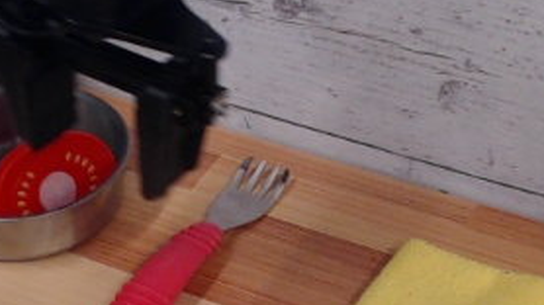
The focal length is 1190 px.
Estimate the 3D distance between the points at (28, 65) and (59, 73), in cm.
2.0
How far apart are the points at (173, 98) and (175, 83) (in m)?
0.006
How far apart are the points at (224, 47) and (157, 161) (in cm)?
5.0
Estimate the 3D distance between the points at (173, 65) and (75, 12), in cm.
3.7
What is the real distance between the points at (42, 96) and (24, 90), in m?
0.012
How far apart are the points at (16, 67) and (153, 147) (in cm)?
6.0
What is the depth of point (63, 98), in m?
0.457
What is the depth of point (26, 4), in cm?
42.3
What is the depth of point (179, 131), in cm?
40.9
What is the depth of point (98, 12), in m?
0.392
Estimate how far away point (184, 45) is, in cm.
38.9
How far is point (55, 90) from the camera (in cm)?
45.1
